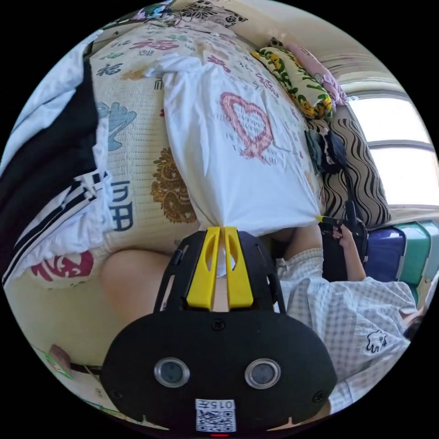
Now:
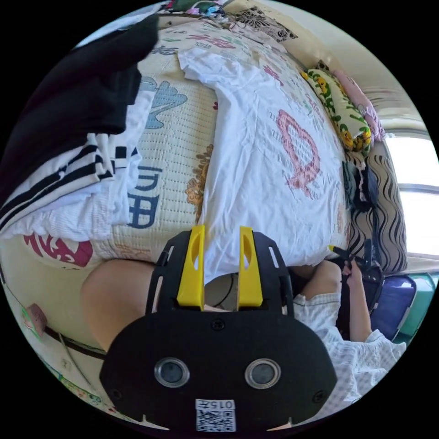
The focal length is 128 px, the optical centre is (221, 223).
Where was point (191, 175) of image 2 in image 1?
[153, 179]
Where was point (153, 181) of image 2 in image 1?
[124, 192]
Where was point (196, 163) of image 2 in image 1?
[154, 168]
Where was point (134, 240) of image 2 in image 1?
[122, 241]
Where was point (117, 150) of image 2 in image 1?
[93, 178]
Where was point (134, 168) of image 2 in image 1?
[108, 186]
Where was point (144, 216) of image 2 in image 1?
[124, 220]
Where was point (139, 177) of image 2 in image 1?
[113, 191]
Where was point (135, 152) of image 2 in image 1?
[106, 174]
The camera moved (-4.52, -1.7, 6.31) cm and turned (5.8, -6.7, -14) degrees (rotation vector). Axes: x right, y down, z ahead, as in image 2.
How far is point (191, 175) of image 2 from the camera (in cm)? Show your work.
Match in image 1: (153, 179)
Lens distortion: too large to triangulate
Depth by eye ≈ 22.7 cm
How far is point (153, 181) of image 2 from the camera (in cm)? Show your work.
Match in image 1: (124, 192)
Lens distortion: too large to triangulate
Depth by eye ≈ 19.6 cm
